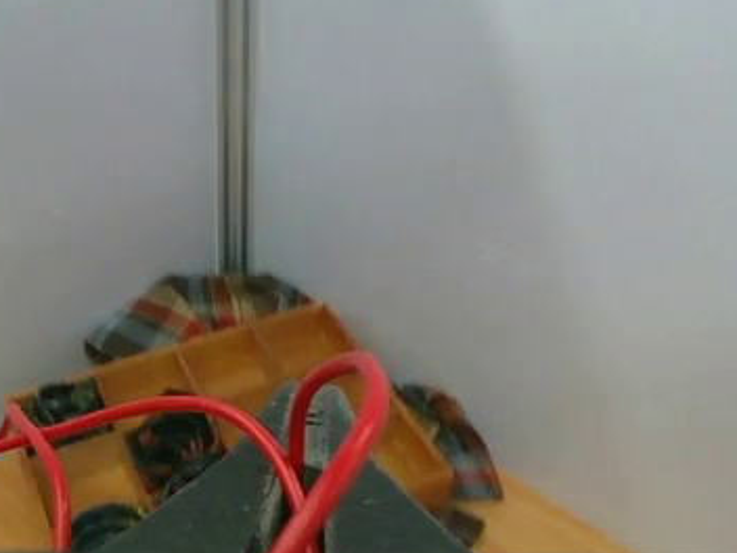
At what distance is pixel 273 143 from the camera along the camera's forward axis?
985mm

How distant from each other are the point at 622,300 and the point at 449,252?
181mm

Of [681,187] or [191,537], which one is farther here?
[681,187]

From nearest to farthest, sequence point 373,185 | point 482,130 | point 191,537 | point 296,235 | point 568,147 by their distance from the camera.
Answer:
point 191,537
point 568,147
point 482,130
point 373,185
point 296,235

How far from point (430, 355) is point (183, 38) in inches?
16.00

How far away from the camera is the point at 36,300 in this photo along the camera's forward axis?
0.894 metres

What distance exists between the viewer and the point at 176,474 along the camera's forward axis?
0.787m

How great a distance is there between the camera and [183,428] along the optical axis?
85.5 centimetres

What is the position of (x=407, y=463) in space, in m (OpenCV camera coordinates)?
(0.036, 0.174, 0.834)

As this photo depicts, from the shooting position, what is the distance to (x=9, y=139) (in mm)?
799

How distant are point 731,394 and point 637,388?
0.270ft

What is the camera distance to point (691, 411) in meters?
0.747

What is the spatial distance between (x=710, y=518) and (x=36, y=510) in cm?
60.9

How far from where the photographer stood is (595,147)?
0.724 m

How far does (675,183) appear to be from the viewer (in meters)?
0.689

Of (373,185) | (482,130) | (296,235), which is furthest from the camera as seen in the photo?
(296,235)

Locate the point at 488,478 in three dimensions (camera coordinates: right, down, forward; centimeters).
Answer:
(11.8, 19.9, 89.0)

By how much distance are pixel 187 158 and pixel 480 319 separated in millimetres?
362

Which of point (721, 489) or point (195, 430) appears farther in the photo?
point (195, 430)

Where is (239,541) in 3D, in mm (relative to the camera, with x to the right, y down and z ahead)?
(-12, 24, 81)

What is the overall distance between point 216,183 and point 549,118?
424 mm

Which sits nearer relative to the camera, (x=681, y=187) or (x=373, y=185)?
(x=681, y=187)

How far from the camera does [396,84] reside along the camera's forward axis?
838 millimetres
